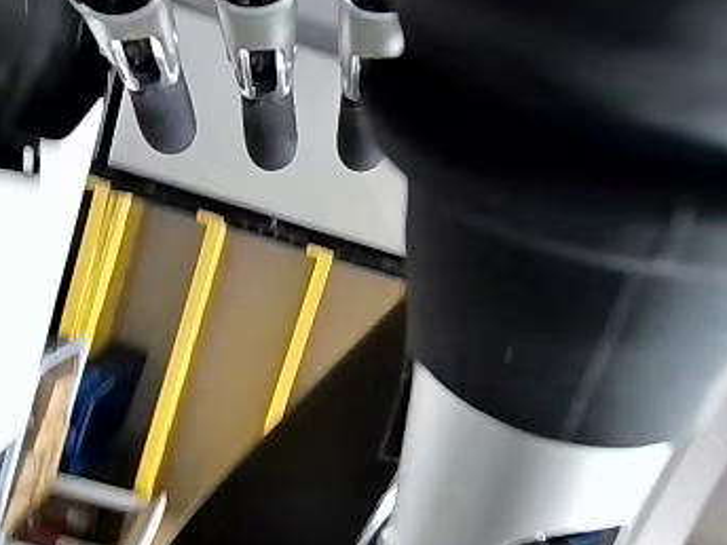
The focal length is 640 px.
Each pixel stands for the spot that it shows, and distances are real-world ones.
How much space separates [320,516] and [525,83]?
105 millimetres

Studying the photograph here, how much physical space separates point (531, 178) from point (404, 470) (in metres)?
0.057

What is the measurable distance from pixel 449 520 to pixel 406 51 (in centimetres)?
6.0

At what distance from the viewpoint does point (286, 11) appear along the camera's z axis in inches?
5.59

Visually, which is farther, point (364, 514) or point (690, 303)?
point (364, 514)

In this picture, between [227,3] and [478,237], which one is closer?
[478,237]

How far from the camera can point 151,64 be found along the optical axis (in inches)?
6.01

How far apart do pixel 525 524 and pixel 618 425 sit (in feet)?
0.064

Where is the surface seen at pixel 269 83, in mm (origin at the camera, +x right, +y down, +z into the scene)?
(-24, -48, 163)

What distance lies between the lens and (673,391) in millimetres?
68

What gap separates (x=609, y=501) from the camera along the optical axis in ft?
0.253

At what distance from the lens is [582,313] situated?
0.063 metres

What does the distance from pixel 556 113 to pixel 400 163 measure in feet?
0.055

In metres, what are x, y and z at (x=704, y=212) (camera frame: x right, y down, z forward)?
(0.029, -0.005, 0.054)

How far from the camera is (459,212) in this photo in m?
0.062

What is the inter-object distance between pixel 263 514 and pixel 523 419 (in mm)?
81

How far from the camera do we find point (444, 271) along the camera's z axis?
0.225ft

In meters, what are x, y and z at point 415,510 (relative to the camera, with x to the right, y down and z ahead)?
(0.008, 0.036, 0.096)

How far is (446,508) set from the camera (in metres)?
0.084

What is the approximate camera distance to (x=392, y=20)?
0.356 ft

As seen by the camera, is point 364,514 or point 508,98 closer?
point 508,98
